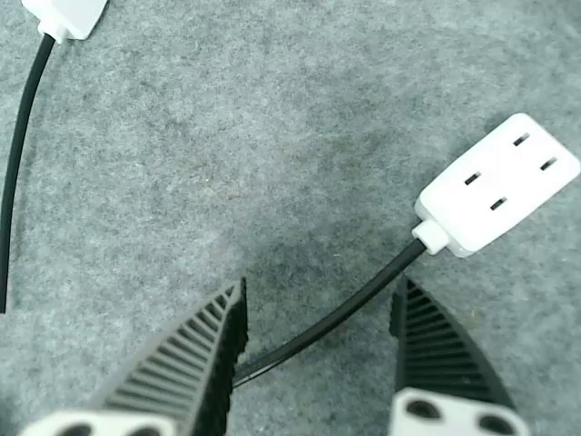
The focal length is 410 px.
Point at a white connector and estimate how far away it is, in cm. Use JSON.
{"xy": [493, 186], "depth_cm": 14.3}
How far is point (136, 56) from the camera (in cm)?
20.8
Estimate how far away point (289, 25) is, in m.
0.20
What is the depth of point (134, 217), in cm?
18.4
